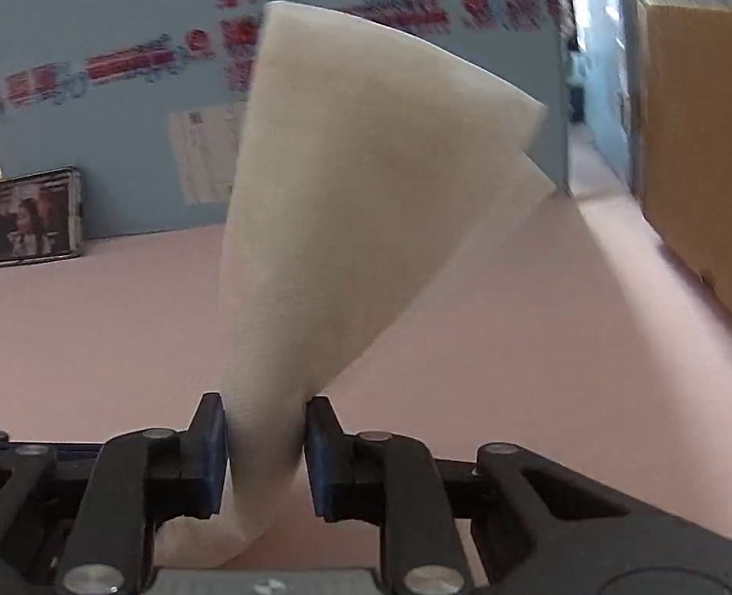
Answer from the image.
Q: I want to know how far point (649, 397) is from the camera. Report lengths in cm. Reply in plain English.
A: Point (649, 397) is at a depth of 22.1 centimeters.
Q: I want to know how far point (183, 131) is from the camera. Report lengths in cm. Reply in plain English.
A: Point (183, 131) is at a depth of 41.9 centimeters.
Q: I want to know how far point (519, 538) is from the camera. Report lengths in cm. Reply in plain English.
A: Point (519, 538) is at a depth of 7.3 centimeters.
